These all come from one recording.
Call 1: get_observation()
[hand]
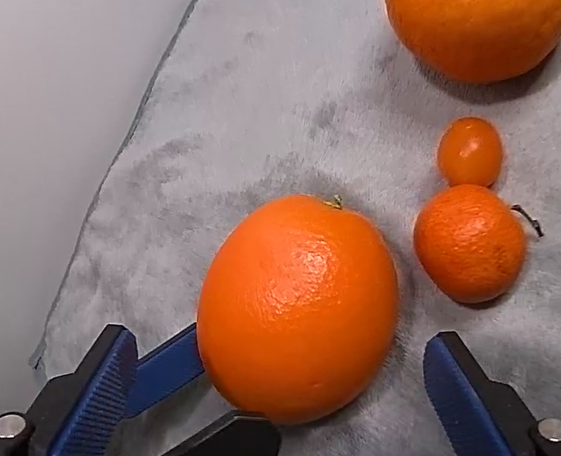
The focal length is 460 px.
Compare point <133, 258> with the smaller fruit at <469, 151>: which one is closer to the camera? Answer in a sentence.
It looks like the smaller fruit at <469, 151> is nearer.

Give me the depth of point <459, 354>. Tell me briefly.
Maybe 9.7 cm.

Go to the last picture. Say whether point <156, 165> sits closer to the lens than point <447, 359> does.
no

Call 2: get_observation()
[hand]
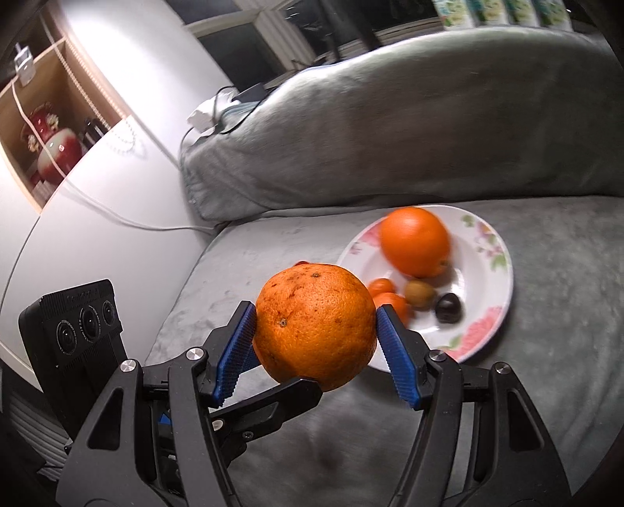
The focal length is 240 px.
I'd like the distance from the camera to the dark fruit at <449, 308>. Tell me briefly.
17.3 cm or so.

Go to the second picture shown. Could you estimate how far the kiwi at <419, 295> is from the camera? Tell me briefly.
19.5 cm or so.

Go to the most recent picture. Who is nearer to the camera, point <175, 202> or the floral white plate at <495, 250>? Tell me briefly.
Looks like the floral white plate at <495, 250>.

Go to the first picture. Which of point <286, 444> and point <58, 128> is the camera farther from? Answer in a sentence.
Point <58, 128> sits farther back.

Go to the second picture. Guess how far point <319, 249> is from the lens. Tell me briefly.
About 34.2 cm.

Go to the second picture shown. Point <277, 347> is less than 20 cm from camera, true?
yes

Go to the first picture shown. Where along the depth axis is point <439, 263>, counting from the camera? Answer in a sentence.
Its depth is about 12.8 cm.

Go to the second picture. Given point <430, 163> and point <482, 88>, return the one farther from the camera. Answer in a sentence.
Point <430, 163> is deeper.

